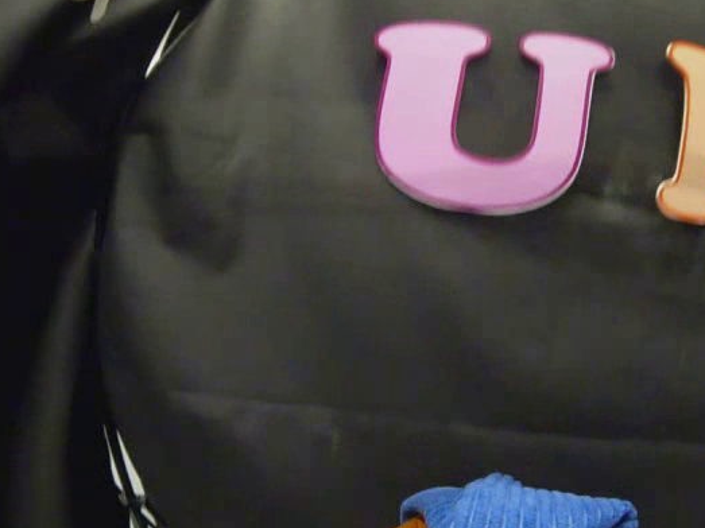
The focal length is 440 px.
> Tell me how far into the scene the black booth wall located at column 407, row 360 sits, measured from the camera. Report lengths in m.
Roughly 0.49 m
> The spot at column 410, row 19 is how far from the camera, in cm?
Roughly 48 cm
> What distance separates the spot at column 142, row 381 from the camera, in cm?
Roughly 52 cm
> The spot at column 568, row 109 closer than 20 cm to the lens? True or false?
False
